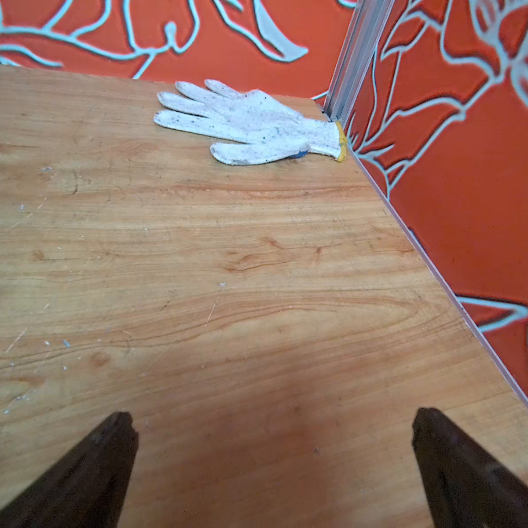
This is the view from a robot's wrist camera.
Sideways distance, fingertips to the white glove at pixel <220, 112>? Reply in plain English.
6.8 centimetres left.
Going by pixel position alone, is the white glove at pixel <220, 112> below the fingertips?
No.
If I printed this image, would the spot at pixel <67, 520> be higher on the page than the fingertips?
No.
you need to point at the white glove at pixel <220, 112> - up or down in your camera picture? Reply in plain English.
Up, as the camera sees it.
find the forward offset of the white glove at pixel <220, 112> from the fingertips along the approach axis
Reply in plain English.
Something like 32.3 centimetres.
